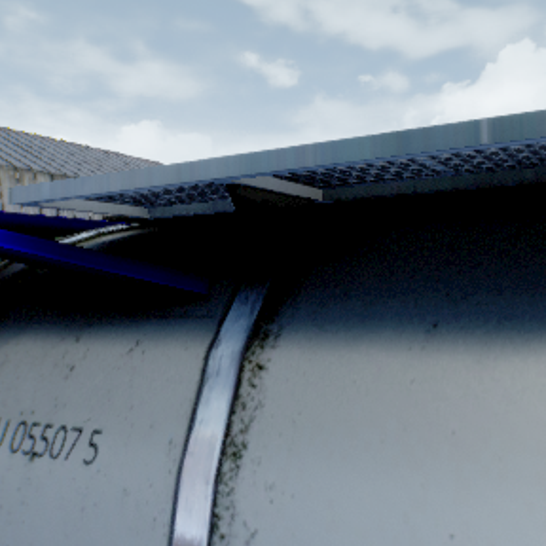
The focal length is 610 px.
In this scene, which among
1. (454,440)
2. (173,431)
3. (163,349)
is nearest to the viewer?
(454,440)

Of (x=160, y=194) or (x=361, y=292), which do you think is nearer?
(x=361, y=292)

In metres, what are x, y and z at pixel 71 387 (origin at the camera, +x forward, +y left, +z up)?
(2.05, 0.63, -0.37)

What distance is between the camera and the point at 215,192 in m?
2.21

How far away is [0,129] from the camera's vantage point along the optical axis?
5595 centimetres

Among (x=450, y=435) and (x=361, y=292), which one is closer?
(x=450, y=435)

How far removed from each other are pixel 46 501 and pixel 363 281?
1.16 meters

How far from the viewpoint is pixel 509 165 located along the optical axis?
68.4 inches

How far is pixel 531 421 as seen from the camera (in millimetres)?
1257

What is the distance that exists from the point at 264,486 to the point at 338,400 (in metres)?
0.28

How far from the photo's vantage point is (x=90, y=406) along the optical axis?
1967 mm

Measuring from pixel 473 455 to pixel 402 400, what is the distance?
0.21 metres

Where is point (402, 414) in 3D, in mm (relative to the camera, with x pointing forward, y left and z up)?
(1419, -314, -333)

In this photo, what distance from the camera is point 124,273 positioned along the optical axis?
2.08 meters

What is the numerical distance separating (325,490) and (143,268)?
1.00 metres

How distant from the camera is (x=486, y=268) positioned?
1.53 meters

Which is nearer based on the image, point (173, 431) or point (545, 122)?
point (545, 122)

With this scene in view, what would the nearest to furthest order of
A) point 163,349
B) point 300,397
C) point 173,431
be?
point 300,397
point 173,431
point 163,349

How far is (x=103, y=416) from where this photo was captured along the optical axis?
1.92m

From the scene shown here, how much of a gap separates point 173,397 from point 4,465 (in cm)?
68

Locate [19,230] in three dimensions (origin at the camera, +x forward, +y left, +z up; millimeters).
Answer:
(3113, 1208, 212)

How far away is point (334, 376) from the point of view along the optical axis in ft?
5.10

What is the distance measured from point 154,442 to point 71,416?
1.20 ft
